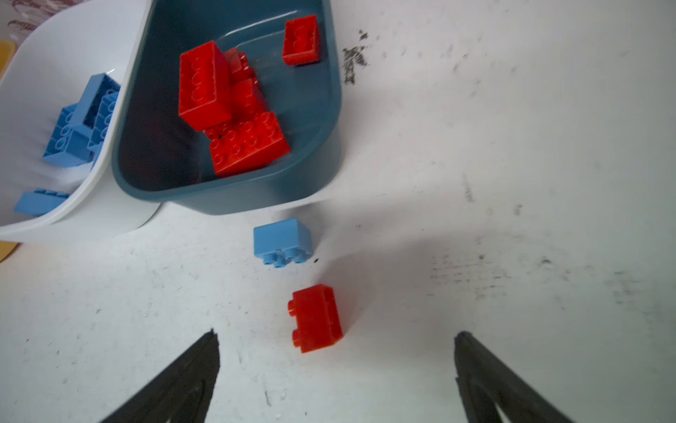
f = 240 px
[request] To slide the small blue lego located at column 104, row 109 toward the centre of the photo, which side of it should you push on, right or left?
[reply] left
[request] For someone standing behind the camera and looking the same way, is the teal container located at column 163, row 168 to their left or right?
[reply] left
